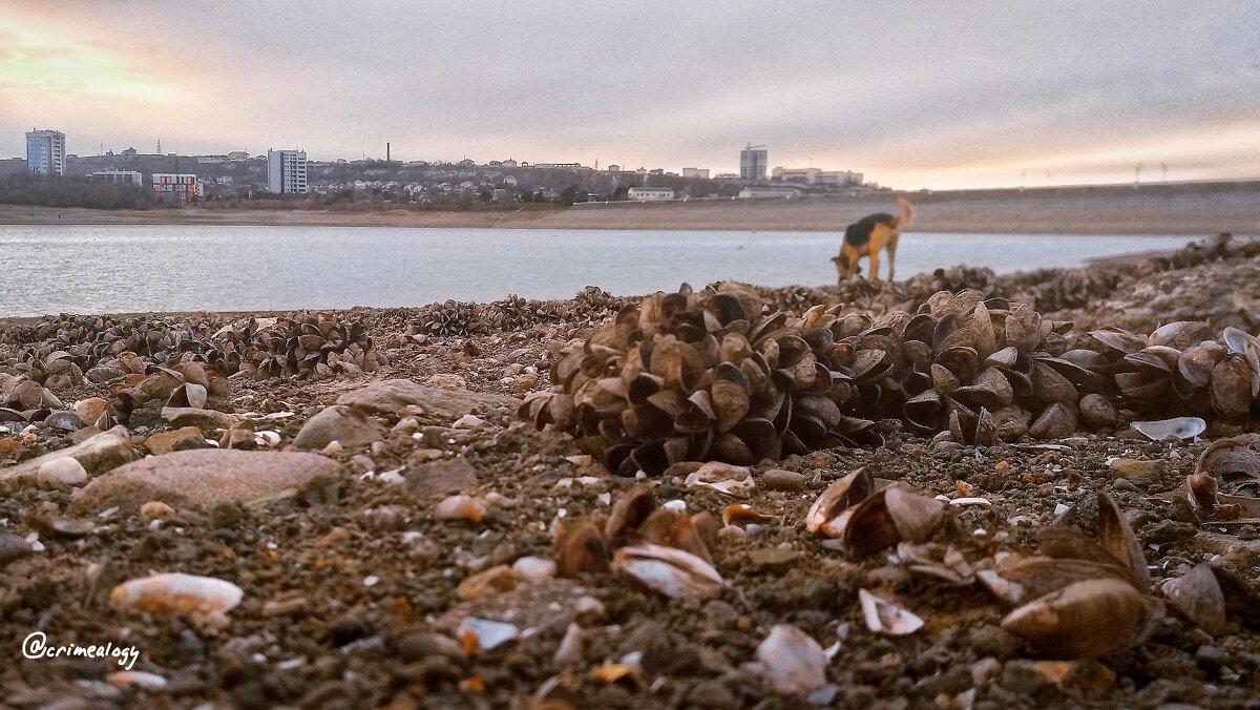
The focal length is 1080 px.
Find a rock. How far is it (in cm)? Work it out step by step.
Pixel: (202, 479)
Endpoints: (70, 504), (338, 464)
Size in the image = √((338 - 70)² + (504 - 464)²) = 271 px
True size ≈ 11.4 cm
Distance = focal length × true size / size in the image = 1080 × 11.4 / 271 = 45.4 cm
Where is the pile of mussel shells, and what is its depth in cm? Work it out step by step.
Pixel: (301, 346)
Endpoints: (214, 339), (383, 353)
Size in the image = √((383 - 214)² + (353 - 339)²) = 170 px
True size ≈ 15.5 cm
Distance = focal length × true size / size in the image = 1080 × 15.5 / 170 = 98.5 cm
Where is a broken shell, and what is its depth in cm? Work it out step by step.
Pixel: (1044, 577)
Endpoints: (981, 582), (1127, 570)
Size in the image = √((1127 - 981)² + (582 - 570)²) = 146 px
True size ≈ 5.0 cm
Distance = focal length × true size / size in the image = 1080 × 5.0 / 146 = 37.0 cm
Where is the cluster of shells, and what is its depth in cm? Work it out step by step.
Pixel: (645, 546)
Endpoints: (554, 536), (711, 554)
Size in the image = √((711 - 554)² + (554 - 536)²) = 158 px
True size ≈ 5.4 cm
Distance = focal length × true size / size in the image = 1080 × 5.4 / 158 = 36.9 cm
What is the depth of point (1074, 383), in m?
0.706
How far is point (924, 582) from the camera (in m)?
0.383
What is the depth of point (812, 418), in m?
0.596
